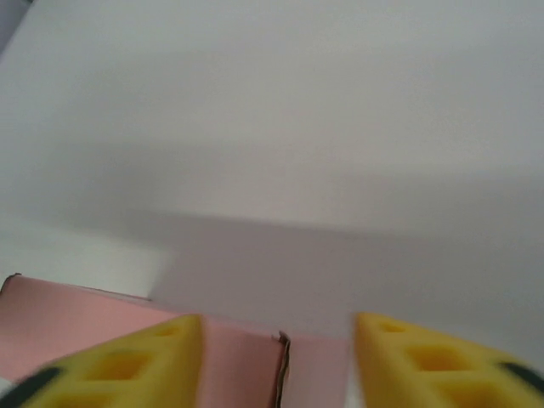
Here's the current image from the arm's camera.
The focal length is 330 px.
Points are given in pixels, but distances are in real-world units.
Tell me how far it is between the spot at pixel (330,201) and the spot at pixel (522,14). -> They're about 7.2 inches apart.
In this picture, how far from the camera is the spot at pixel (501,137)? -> Looks like 7.8 inches.
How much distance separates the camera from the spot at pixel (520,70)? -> About 8.3 inches from the camera.
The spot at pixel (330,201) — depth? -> Looks like 8.8 inches.
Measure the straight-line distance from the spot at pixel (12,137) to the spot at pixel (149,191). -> Somewhere around 10.4 inches.
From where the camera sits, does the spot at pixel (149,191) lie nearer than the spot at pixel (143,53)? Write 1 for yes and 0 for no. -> 1
